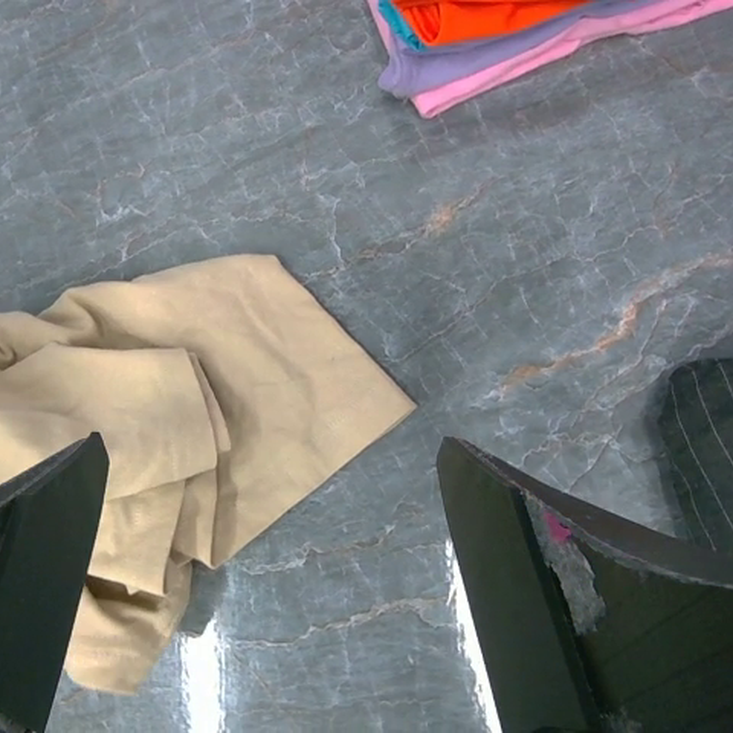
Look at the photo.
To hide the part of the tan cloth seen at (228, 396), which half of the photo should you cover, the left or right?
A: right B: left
B
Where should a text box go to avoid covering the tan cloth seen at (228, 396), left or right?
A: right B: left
A
